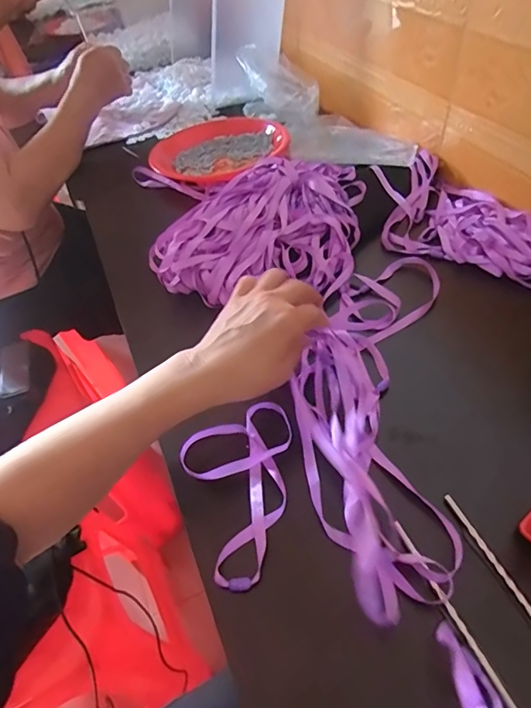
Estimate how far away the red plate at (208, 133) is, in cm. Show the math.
Endpoints: (154, 171), (286, 127)
Physical size ≈ 23.5 cm
Size in the image = √((286 - 154)² + (171 - 127)²) = 139 px
Focal length ≈ 470 px
Depth = focal length · physical size / size in the image = 470 · 23.5 / 139 = 79.5 cm
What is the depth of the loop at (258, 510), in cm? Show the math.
Endpoints: (207, 428), (252, 588)
Physical size ≈ 14.0 cm
Size in the image = √((252 - 207)² + (588 - 428)²) = 166 px
Depth = focal length · physical size / size in the image = 470 · 14.0 / 166 = 39.6 cm
